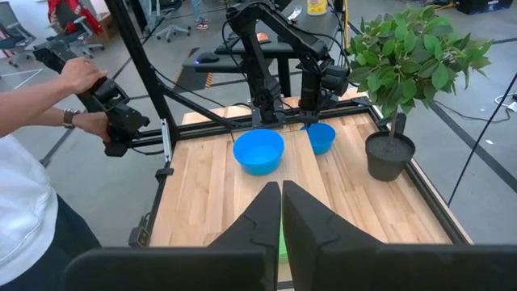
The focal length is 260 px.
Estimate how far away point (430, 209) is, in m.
0.639
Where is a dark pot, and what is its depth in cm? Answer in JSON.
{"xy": [388, 157], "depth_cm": 67.2}
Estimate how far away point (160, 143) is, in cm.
100.5
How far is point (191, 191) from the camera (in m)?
0.797
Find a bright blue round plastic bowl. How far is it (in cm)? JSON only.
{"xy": [259, 145], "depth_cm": 64.5}
